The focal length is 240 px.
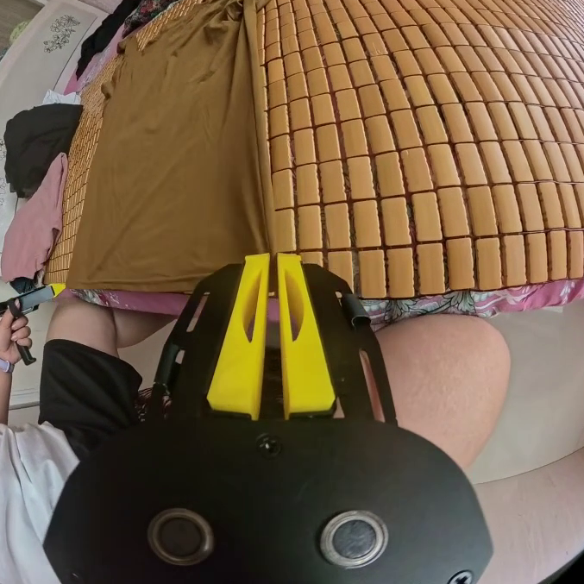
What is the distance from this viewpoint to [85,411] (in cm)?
31.9

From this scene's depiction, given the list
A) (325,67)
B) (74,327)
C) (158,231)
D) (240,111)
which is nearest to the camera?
(325,67)

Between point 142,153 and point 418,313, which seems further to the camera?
point 142,153

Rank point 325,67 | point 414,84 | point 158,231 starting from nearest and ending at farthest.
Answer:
point 414,84 < point 325,67 < point 158,231

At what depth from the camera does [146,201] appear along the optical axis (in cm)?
33.0

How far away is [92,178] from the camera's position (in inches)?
16.82

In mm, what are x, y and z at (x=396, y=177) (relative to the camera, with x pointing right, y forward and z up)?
(100, 199, 103)

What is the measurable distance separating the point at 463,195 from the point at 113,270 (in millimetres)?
527

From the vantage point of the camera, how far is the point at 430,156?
7.34 inches

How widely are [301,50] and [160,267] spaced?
37.1 cm

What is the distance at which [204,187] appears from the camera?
283mm

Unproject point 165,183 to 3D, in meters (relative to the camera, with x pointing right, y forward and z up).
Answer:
(-0.195, 0.313, 0.163)

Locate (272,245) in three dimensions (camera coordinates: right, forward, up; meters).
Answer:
(-0.020, 0.239, 0.046)

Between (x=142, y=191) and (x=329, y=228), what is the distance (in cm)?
32.5

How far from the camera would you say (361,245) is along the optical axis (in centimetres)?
21.6

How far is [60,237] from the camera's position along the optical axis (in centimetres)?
53.8

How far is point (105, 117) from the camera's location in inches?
15.97

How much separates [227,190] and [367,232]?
0.569ft

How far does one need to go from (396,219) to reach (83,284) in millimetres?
620

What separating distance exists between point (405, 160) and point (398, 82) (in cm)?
10.0

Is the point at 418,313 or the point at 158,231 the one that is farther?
the point at 158,231

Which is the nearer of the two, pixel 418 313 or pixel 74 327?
pixel 418 313

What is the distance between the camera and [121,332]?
1.929 feet
